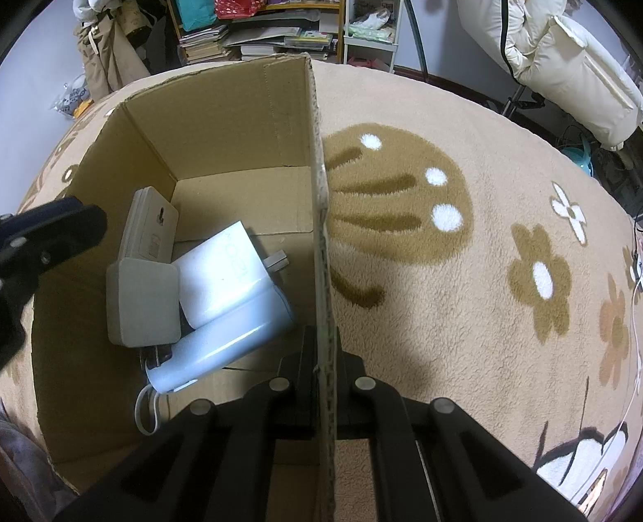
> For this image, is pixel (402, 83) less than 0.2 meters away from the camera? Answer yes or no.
no
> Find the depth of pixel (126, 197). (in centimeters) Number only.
14.3
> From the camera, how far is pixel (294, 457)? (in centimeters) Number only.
13.0
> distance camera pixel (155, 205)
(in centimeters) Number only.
16.3
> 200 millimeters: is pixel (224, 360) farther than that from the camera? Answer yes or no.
no
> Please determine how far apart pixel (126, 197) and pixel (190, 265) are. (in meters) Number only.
0.077
